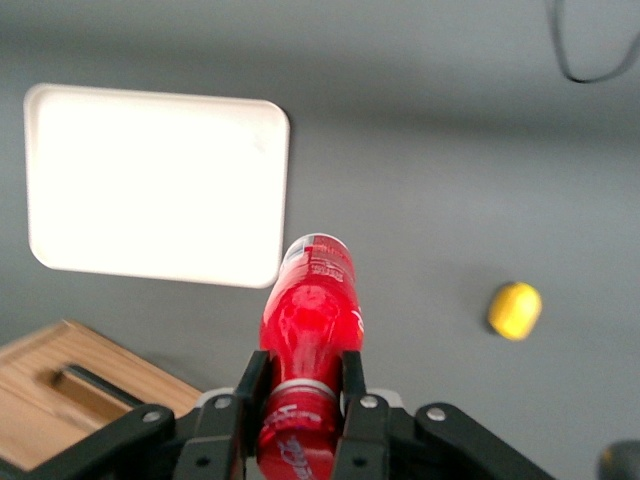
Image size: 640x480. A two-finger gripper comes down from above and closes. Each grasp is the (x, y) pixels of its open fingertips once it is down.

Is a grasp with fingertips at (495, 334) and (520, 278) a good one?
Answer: Yes

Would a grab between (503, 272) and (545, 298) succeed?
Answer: No

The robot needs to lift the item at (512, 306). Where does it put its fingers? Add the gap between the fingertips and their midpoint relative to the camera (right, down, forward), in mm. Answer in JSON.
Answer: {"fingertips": [[483, 296], [539, 319]], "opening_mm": 90, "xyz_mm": [272, 98, 557]}

